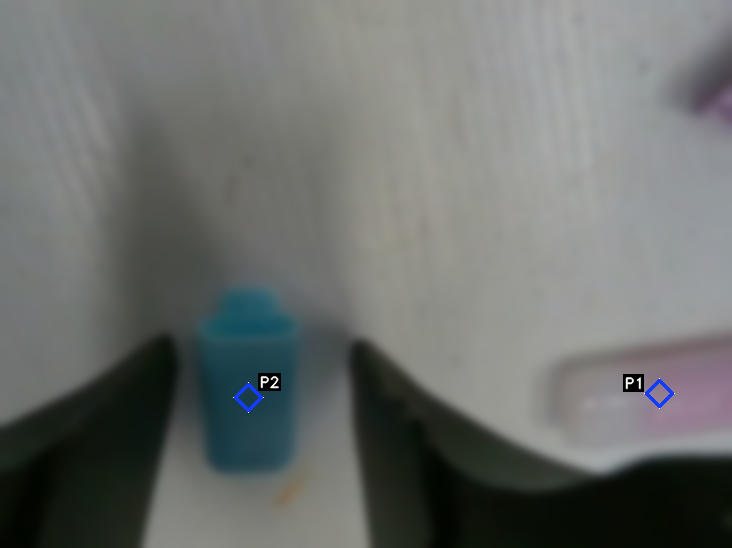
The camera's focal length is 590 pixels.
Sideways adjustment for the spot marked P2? left by 0.002 meters
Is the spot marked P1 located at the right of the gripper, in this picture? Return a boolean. true
